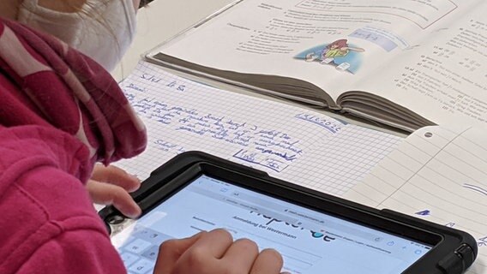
From the lens, the open notebook @ 250,134 is about 116.2 cm away.
The distance between the lens and pixel 316,26 is 129.9 cm.
Straight-line distance, pixel 114,122 to the open notebook @ 250,134: 28.9 cm.
